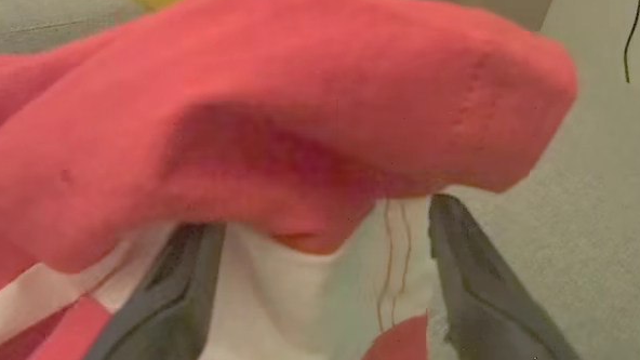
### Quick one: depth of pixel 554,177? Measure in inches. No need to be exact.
Roughly 14 in from the viewpoint.

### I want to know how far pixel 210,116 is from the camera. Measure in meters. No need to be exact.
Estimated at 0.08 m.

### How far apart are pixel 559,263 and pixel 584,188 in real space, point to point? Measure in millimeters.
Approximately 82 mm.

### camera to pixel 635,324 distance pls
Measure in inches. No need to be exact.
Around 11 in.

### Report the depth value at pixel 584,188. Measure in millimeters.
Estimated at 349 mm.

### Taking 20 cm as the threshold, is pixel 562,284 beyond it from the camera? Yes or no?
yes

